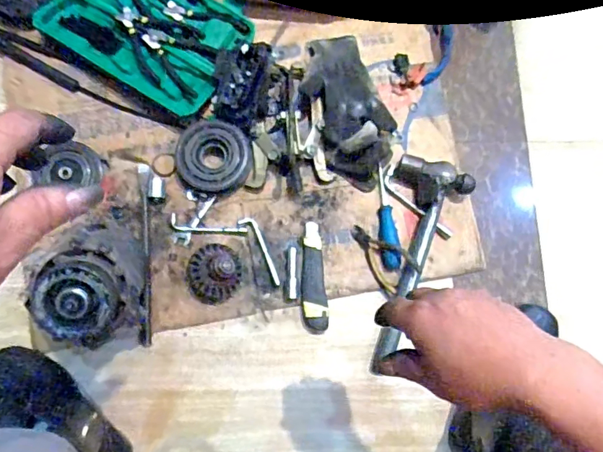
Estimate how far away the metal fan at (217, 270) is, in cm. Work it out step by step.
Edges: (214, 243), (214, 304)
Physical size parallel to the image plane ≈ 8.9 cm
Size in pixels = 304 - 243 = 61 px
Focal length ≈ 490 px
Distance from the camera = focal length · physical size / size in pixels = 490 · 8.9 / 61 = 71.5 cm
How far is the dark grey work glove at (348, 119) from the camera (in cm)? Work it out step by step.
Edges: (317, 39), (371, 191)
Physical size parallel to the image plane ≈ 25.3 cm
Size in pixels = √((371 - 317)² + (191 - 39)²) = 161 px
Distance from the camera = focal length · physical size / size in pixels = 490 · 25.3 / 161 = 77.0 cm
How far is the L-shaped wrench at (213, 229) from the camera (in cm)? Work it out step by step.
Edges: (170, 219), (246, 233)
Physical size parallel to the image plane ≈ 11.9 cm
Size in pixels = √((246 - 170)² + (233 - 219)²) = 77 px
Distance from the camera = focal length · physical size / size in pixels = 490 · 11.9 / 77 = 75.7 cm
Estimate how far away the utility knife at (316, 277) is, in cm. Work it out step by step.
Edges: (306, 222), (317, 333)
Physical size parallel to the image plane ≈ 16.9 cm
Size in pixels = √((317 - 306)² + (333 - 222)²) = 112 px
Distance from the camera = focal length · physical size / size in pixels = 490 · 16.9 / 112 = 73.9 cm
